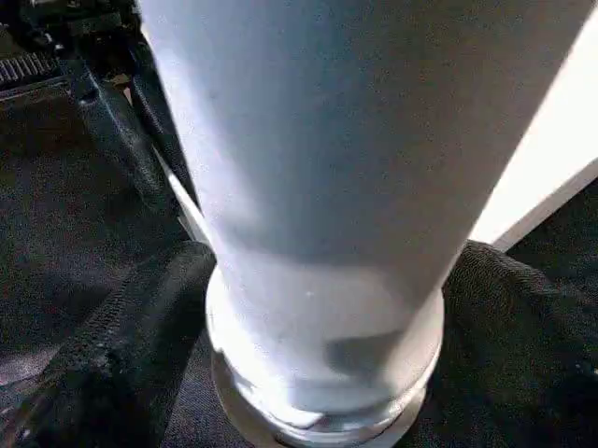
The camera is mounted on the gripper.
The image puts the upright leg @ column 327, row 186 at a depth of 1.7 inches.
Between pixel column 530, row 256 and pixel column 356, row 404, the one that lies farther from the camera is pixel column 530, row 256.
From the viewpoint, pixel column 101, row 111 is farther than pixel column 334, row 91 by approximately 5.0 inches.
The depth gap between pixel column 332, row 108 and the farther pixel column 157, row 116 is 5.3 inches.
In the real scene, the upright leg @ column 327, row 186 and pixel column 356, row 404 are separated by 2.2 inches, point to point.
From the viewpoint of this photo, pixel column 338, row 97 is 1.4 inches away.
